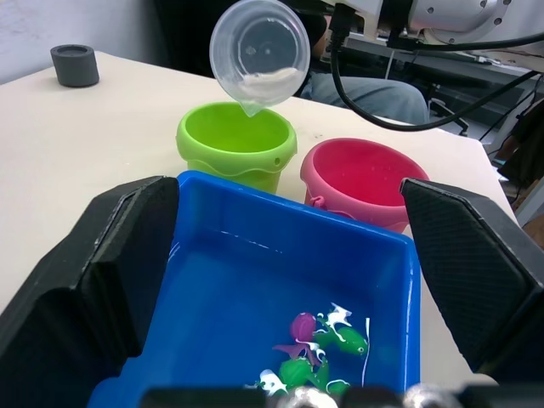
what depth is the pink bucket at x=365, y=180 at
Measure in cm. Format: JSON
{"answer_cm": 35.2}
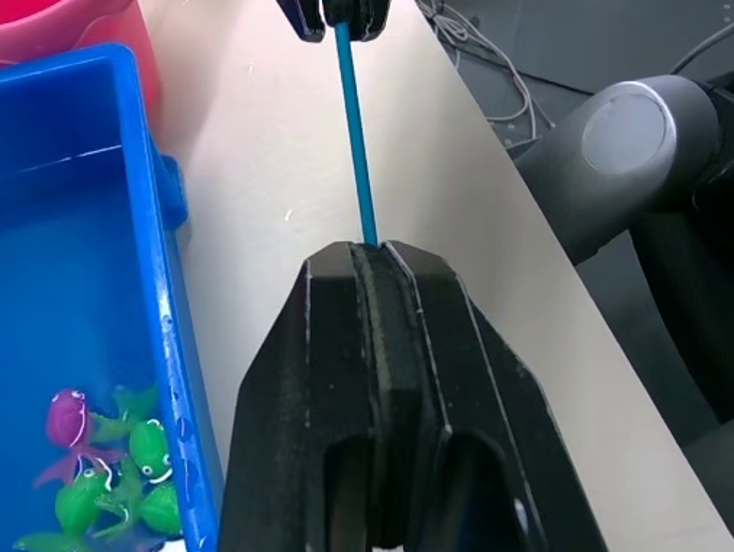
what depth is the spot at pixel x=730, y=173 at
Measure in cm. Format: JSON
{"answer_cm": 35.2}
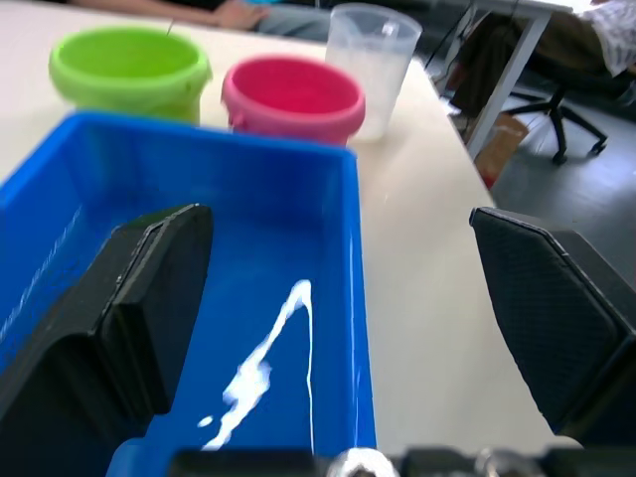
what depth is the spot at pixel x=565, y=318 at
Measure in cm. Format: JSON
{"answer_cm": 6.6}
